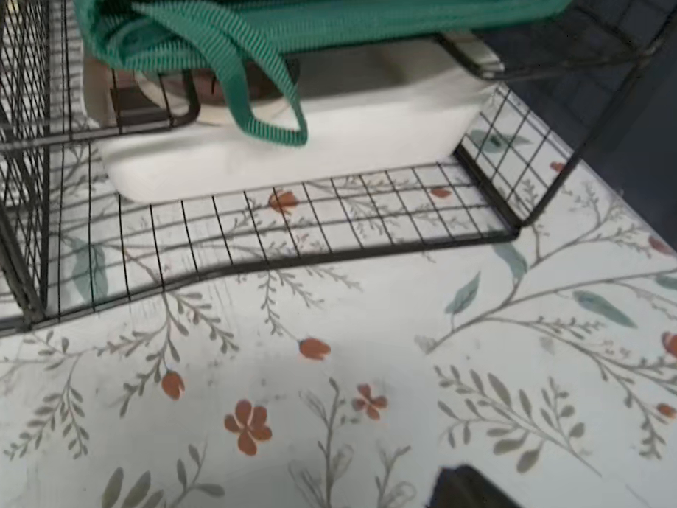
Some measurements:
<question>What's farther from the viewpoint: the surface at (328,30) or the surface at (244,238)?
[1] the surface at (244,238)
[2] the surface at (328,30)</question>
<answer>1</answer>
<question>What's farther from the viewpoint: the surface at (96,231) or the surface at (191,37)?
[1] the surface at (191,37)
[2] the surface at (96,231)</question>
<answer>2</answer>
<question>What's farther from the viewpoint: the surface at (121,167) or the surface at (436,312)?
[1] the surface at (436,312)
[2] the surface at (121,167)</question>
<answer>1</answer>
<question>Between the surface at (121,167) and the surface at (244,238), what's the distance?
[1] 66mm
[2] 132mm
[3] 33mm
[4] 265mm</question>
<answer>1</answer>
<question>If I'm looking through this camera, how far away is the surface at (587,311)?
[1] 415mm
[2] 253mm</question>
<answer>2</answer>
